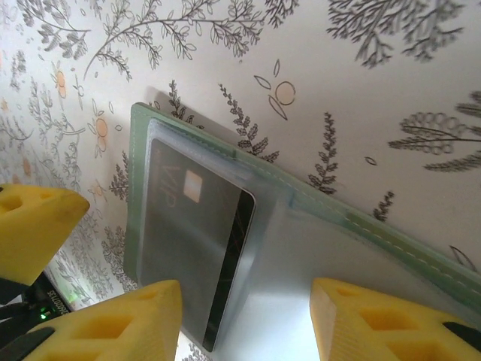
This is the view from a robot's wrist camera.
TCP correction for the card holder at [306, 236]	1.9 cm right, 1.6 cm up
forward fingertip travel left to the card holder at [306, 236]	0.7 cm
